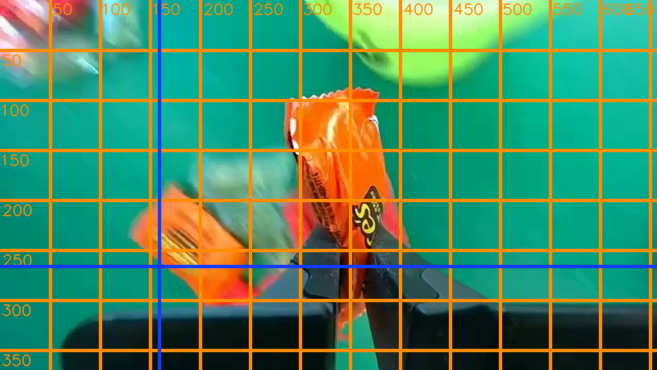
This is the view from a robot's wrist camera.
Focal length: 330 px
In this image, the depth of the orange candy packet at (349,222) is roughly 8.6 cm.
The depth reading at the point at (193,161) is 25.8 cm.
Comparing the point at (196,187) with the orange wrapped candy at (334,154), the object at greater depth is the point at (196,187).
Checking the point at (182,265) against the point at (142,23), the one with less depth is the point at (182,265).
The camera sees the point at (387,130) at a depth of 23.4 cm.
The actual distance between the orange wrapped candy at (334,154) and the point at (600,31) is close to 23.7 cm.
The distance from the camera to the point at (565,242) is 20.7 cm.
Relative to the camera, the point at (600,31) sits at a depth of 21.5 cm.
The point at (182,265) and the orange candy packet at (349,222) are 18.9 cm apart.
